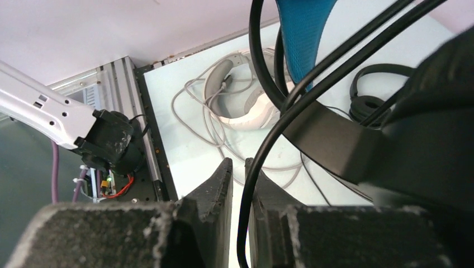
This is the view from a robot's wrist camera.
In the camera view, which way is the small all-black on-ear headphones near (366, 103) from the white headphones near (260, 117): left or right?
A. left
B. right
B
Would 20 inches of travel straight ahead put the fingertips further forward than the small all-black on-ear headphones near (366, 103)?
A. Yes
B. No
A
